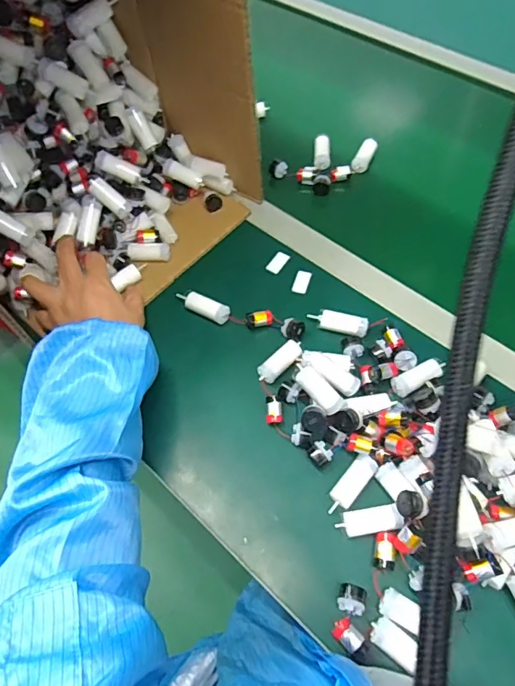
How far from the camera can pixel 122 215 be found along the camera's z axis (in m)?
0.542

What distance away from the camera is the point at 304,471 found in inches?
17.01

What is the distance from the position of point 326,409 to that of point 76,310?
25.9 centimetres

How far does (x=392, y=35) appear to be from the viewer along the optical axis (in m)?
0.818

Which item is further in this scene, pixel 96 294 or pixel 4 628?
pixel 96 294

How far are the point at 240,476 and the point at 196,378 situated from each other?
0.371 feet

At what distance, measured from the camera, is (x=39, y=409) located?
15.80 inches

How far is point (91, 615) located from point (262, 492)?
0.602ft

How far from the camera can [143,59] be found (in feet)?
1.793

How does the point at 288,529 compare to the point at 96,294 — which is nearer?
the point at 288,529

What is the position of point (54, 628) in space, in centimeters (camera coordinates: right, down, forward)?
(-11.7, 16.4, 26.9)

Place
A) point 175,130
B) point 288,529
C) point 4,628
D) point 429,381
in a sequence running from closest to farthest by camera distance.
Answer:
point 4,628 < point 288,529 < point 429,381 < point 175,130

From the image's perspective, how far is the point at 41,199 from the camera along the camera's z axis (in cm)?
53.6

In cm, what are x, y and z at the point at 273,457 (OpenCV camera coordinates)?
(1.5, 10.8, 44.2)

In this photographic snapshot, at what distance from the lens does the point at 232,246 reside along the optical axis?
58.3 centimetres

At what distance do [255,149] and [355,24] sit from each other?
48.2cm

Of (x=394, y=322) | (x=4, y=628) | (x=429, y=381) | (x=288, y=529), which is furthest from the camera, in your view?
(x=394, y=322)

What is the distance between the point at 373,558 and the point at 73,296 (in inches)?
14.35

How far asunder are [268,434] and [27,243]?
32.2 cm

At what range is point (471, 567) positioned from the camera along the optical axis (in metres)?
0.364

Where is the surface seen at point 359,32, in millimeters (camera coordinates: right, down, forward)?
(181, -550, 834)

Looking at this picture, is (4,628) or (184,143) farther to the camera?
(184,143)

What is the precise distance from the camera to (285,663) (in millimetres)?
367
